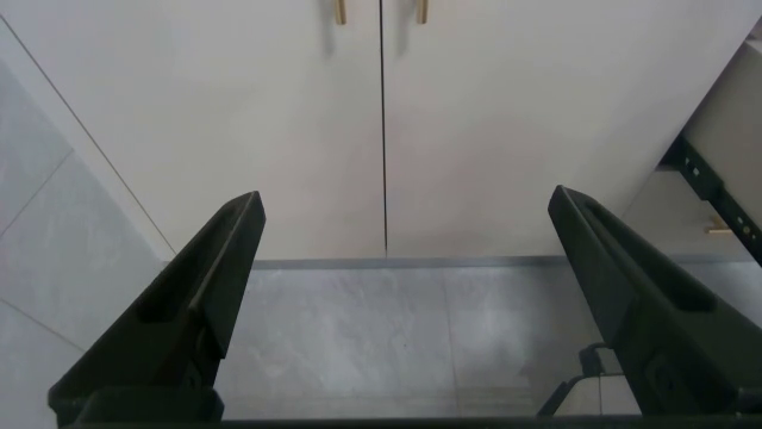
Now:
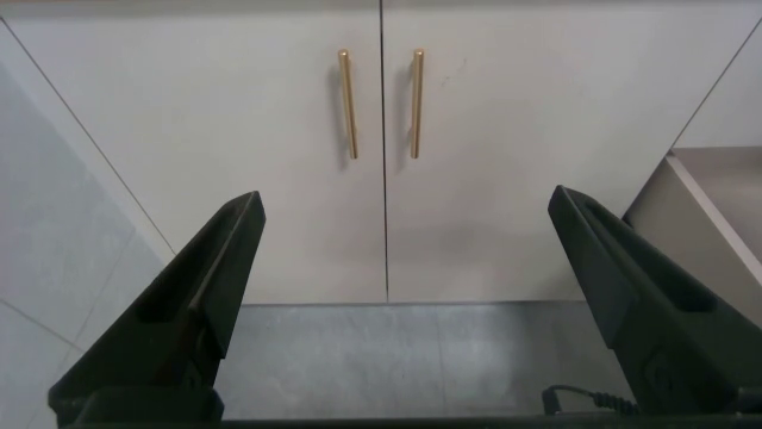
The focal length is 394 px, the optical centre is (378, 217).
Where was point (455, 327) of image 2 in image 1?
[464, 289]
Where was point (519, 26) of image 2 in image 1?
out of view
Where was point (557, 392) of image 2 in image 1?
[599, 351]
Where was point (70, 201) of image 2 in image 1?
out of view
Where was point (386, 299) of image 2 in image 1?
[384, 255]
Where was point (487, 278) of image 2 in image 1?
[503, 222]
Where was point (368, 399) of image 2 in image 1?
[364, 370]
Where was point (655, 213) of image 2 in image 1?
[718, 120]
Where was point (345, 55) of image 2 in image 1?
out of view
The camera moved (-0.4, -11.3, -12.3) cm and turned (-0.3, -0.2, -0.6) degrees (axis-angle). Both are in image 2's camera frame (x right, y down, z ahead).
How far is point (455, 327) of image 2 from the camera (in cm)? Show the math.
In image 1: (464, 289)
Lens distortion: small
Corrected for the turn = (464, 289) rotated by (0.3, 0.2, 0.6) degrees = (465, 288)
Parallax in y = 288 - 327 = -39 px
Pixels from centre = 288 - 217 = 71 px
Depth = (focal length * move down - pixels from centre * move ahead) / parallax = (394 * (-11.3) - 71 * (-12.3)) / (-39) = (-4452.2 - (-873.3)) / (-39) = -3578.9 / (-39) = 91.8 cm
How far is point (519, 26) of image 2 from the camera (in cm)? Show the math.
In image 1: out of view, so can't triangulate
Depth ≈ 39.3 cm
